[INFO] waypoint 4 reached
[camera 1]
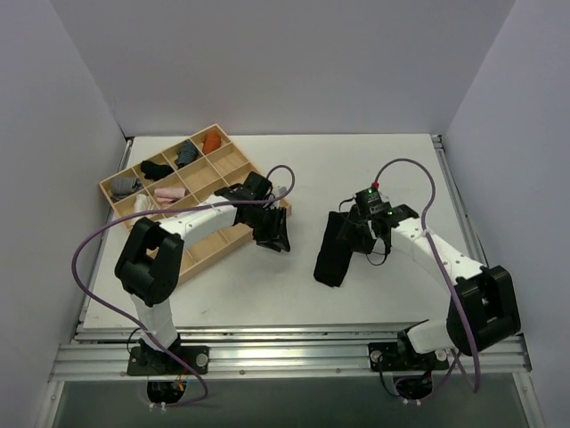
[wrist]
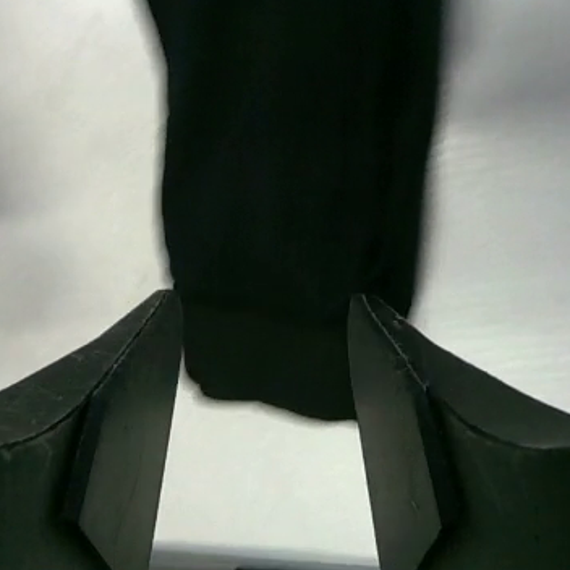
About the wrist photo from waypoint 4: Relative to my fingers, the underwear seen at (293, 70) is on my right.
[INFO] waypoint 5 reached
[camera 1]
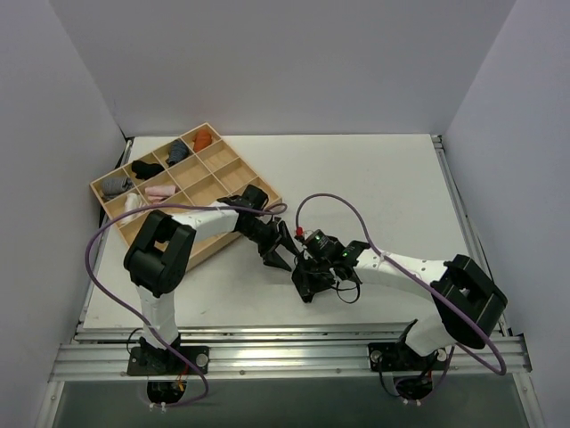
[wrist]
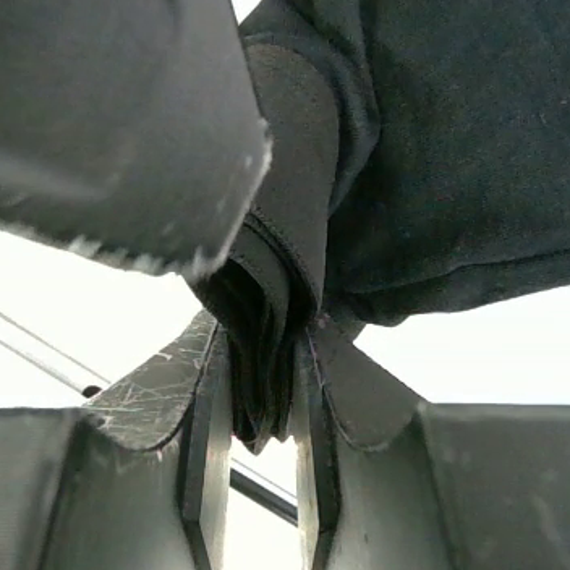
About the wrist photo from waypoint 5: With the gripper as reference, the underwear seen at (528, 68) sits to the right.
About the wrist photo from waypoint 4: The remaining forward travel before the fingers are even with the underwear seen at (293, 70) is 0.084 m.
